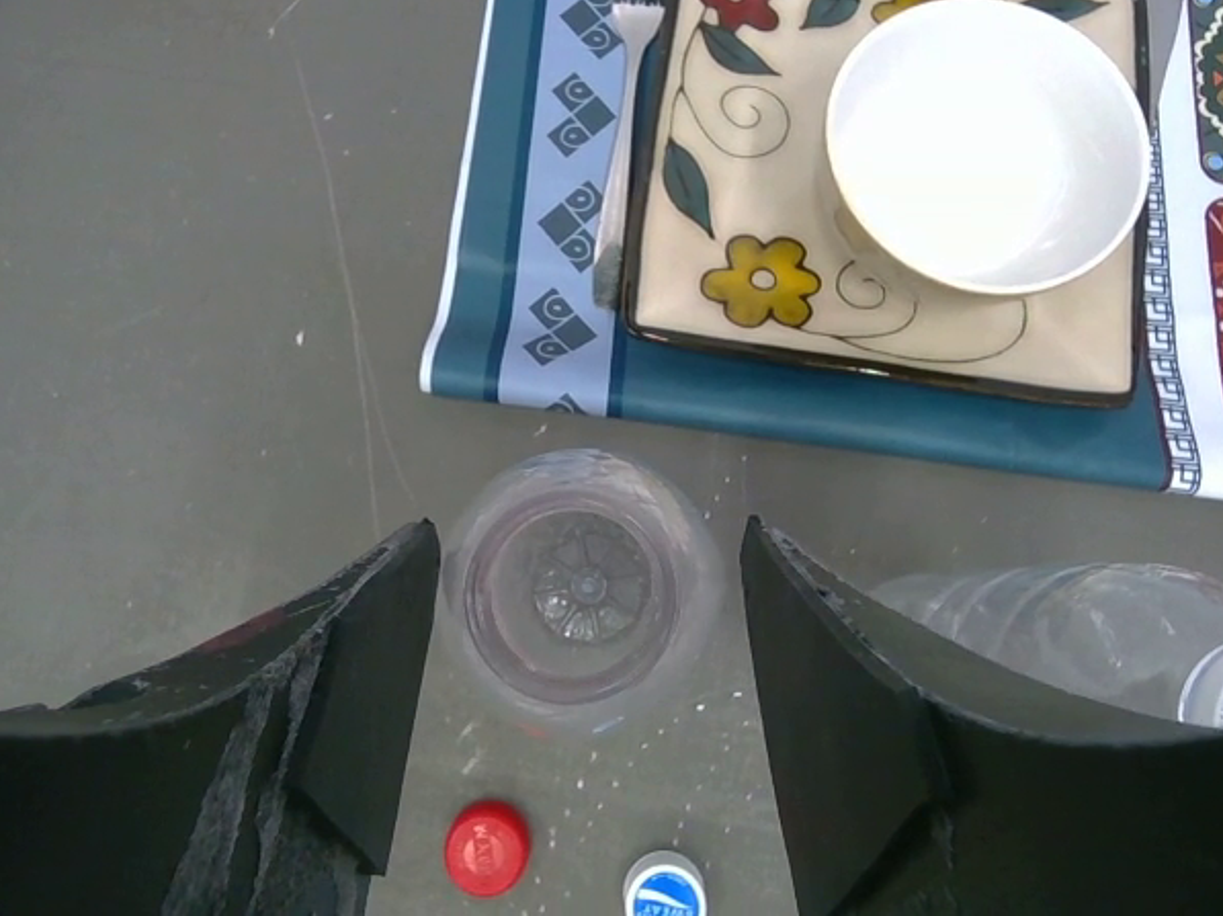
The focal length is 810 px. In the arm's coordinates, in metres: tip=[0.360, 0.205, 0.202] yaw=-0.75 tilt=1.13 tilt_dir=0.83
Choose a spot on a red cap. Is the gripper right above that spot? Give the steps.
Red cap: at (490, 835)
Spot straight below the gripper: (603, 594)
Gap right in the picture ≈ -0.042 m
Gap up in the picture ≈ -0.090 m
Picture right, in the arm's axes = (cos(yaw), sin(yaw)) = (cos(-0.75), sin(-0.75)) = (0.732, -0.682)
Picture up, in the arm's axes = (-sin(yaw), cos(yaw)) = (0.682, 0.732)
Move = gap right × picture right + gap up × picture up = -0.042 × (0.732, -0.682) + (-0.090) × (0.682, 0.732) = (-0.092, -0.037) m
Target = tip + move = (0.360, 0.205) + (-0.092, -0.037) = (0.268, 0.168) m
Distance to move = √((-0.092)² + (-0.037)²) = 0.099 m
Lined up (within 0.02 m)? 0.099 ≥ 0.02, so no
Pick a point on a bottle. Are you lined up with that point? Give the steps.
Bottle: at (1154, 640)
Spot straight below the gripper: (603, 594)
Gap right in the picture ≈ 0.110 m
Gap up in the picture ≈ -0.018 m
Picture right, in the arm's axes = (cos(yaw), sin(yaw)) = (cos(-0.75), sin(-0.75)) = (0.732, -0.682)
Picture up, in the arm's axes = (-sin(yaw), cos(yaw)) = (0.682, 0.732)
Move = gap right × picture right + gap up × picture up = 0.110 × (0.732, -0.682) + (-0.018) × (0.682, 0.732) = (0.068, -0.088) m
Target = tip + move = (0.360, 0.205) + (0.068, -0.088) = (0.428, 0.117) m
Distance to move = √(0.068² + (-0.088)²) = 0.111 m
Lined up (within 0.02 m)? 0.111 ≥ 0.02, so no
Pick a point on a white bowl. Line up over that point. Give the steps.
White bowl: at (986, 136)
Spot straight below the gripper: (603, 594)
Gap right in the picture ≈ 0.148 m
Gap up in the picture ≈ 0.170 m
Picture right, in the arm's axes = (cos(yaw), sin(yaw)) = (cos(-0.75), sin(-0.75)) = (0.732, -0.682)
Picture up, in the arm's axes = (-sin(yaw), cos(yaw)) = (0.682, 0.732)
Move = gap right × picture right + gap up × picture up = 0.148 × (0.732, -0.682) + 0.170 × (0.682, 0.732) = (0.224, 0.024) m
Target = tip + move = (0.360, 0.205) + (0.224, 0.024) = (0.584, 0.229) m
Distance to move = √(0.224² + 0.024²) = 0.225 m
Lined up already (within 0.02 m)? 0.225 ≥ 0.02, so no
